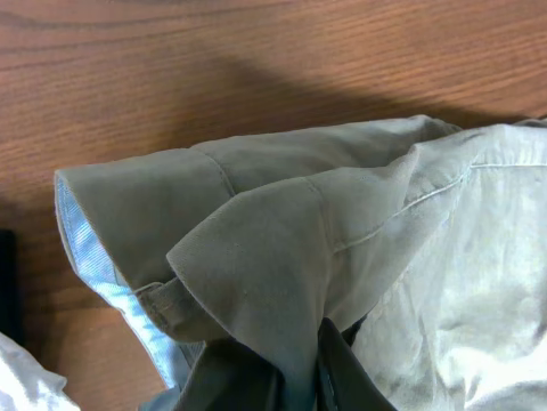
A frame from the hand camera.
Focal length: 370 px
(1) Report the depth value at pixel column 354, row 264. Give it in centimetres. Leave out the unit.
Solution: 24.7
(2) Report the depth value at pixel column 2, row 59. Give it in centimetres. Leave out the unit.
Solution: 27.9
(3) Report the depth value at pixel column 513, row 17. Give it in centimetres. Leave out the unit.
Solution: 29.5
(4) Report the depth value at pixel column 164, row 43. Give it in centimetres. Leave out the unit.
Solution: 28.4
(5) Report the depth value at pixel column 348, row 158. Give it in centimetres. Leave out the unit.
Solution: 26.5
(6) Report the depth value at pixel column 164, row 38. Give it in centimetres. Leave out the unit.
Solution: 28.5
